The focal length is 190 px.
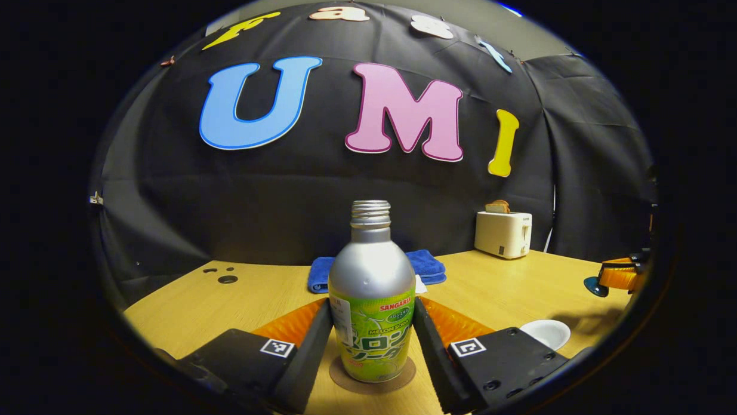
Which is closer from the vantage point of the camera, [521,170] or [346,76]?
[346,76]

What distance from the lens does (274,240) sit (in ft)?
1.47

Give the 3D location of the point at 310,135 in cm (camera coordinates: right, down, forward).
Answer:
(-13.7, -19.0, 40.3)

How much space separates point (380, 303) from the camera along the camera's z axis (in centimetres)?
10.0

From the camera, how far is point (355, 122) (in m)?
0.42

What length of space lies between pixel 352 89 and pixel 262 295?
58.6 centimetres

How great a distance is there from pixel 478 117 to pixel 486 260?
564mm

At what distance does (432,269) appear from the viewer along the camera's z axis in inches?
16.95

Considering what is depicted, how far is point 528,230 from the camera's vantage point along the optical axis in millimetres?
497

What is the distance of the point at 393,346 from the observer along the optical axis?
0.346 ft

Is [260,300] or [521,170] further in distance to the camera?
[521,170]

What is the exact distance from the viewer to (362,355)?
10.4cm

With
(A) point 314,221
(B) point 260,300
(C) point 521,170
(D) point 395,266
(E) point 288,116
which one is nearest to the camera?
(D) point 395,266

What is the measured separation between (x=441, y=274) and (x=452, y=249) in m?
0.24

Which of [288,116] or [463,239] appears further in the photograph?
[463,239]

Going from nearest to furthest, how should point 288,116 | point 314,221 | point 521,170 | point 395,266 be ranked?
point 395,266 < point 288,116 < point 314,221 < point 521,170

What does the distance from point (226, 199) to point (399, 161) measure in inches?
18.11

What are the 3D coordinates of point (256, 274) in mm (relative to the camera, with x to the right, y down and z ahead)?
(-294, 196, 411)

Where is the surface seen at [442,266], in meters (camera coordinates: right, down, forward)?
(0.190, 0.170, 0.443)

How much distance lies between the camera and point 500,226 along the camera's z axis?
0.54m

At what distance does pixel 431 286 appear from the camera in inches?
15.22

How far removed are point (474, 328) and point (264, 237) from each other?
1.614 ft

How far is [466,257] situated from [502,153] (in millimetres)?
477
